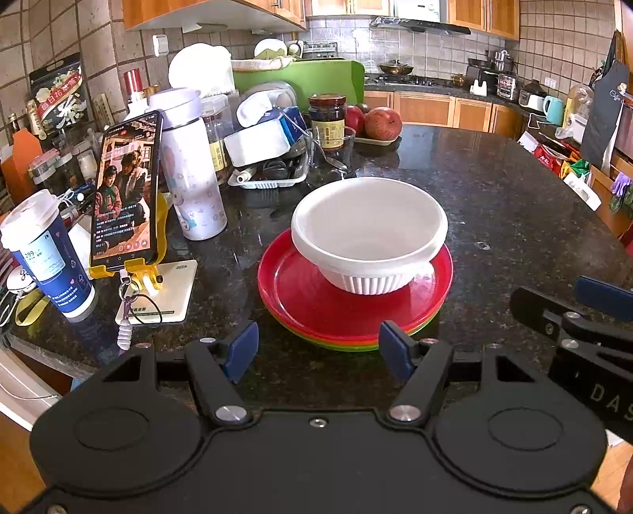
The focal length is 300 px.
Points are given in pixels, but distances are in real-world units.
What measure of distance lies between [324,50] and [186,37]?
6.681ft

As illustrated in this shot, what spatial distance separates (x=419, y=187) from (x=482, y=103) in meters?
2.629

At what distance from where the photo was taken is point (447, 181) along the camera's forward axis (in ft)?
1.546

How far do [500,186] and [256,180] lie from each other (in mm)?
439

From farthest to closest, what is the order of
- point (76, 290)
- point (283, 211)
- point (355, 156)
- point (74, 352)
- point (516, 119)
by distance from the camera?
point (516, 119), point (355, 156), point (283, 211), point (76, 290), point (74, 352)

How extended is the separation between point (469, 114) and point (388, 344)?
9.781 ft

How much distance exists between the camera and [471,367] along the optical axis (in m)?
0.083

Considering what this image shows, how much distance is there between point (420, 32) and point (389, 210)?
322.1 centimetres

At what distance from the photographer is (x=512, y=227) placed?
36.4cm

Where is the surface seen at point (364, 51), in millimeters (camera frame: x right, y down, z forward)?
(479, -2165, 2532)

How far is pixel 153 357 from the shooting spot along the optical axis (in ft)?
0.260

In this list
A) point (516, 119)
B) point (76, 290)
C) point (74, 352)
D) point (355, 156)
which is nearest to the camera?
point (74, 352)

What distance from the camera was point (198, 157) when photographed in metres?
0.313

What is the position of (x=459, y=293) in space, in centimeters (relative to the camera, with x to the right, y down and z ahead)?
(14.6, 3.7, 28.1)

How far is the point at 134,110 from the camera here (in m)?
0.417

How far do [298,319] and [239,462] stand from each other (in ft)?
0.699

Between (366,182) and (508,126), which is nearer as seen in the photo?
(366,182)

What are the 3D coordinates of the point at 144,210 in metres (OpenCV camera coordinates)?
(-0.160, -0.044, 0.235)

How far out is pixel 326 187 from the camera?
278 millimetres

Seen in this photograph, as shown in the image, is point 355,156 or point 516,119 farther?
point 516,119

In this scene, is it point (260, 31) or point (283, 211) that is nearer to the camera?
point (283, 211)

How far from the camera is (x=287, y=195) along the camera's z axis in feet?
1.477

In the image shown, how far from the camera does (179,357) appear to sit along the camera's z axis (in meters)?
0.087
